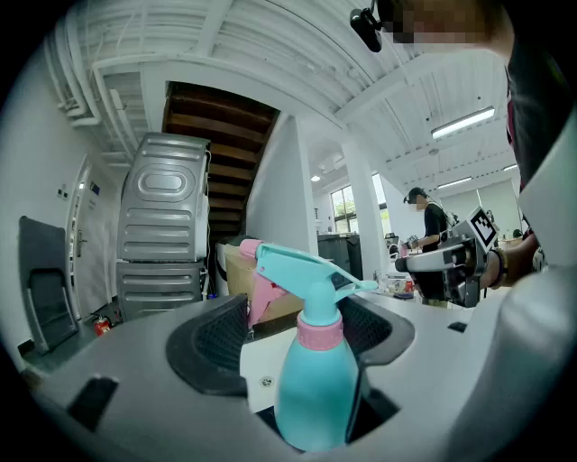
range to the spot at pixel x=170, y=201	0.6 m
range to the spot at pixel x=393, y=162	2.6 m
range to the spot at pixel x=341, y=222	4.2 m
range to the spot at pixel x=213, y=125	1.2 m
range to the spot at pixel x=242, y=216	2.5 m
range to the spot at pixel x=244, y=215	2.6 m
